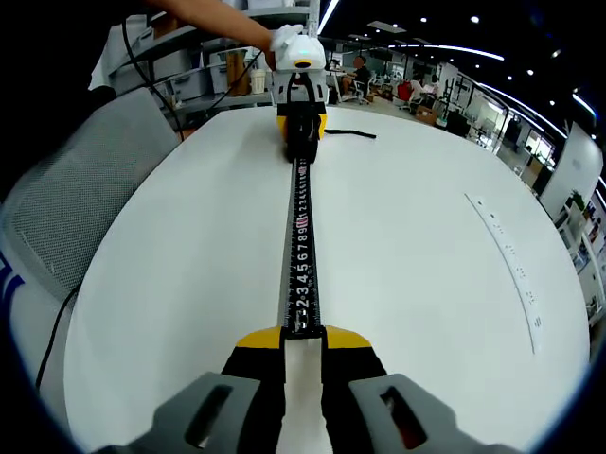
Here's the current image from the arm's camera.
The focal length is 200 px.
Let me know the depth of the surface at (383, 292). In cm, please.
Looks like 15.4cm.
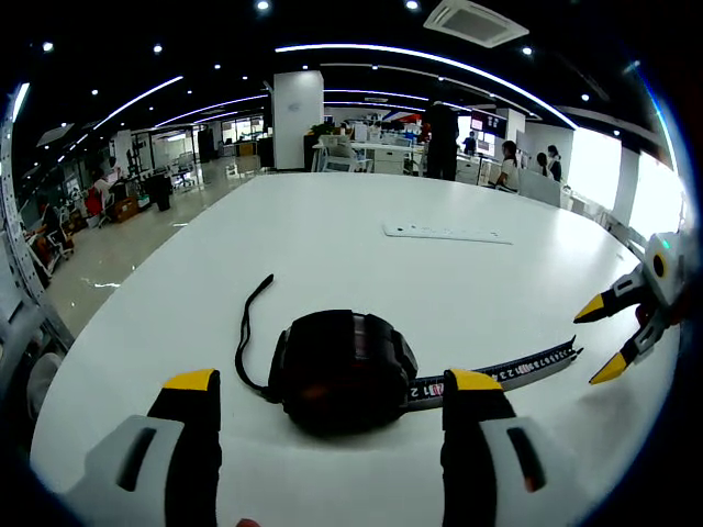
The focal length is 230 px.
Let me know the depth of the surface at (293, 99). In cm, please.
Looks like 419.3cm.
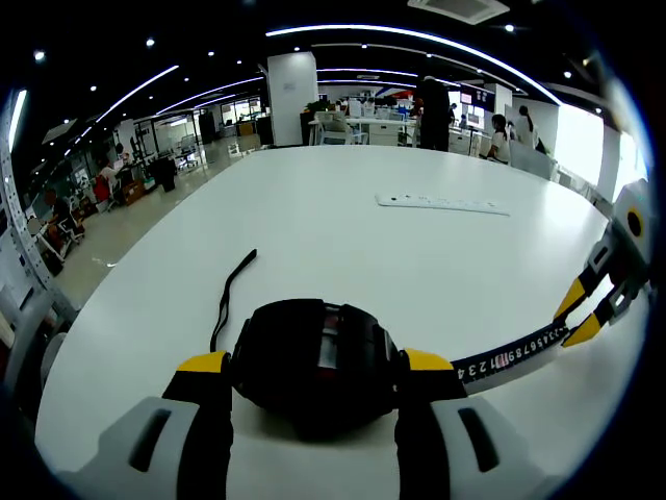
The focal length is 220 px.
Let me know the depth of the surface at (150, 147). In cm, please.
Looks like 354.8cm.
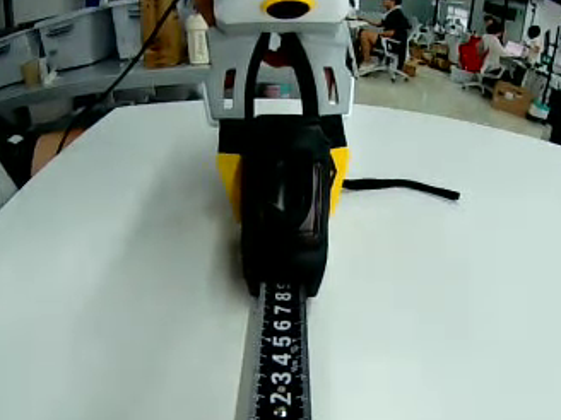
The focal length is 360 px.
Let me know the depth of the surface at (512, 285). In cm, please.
Looks like 21.0cm.
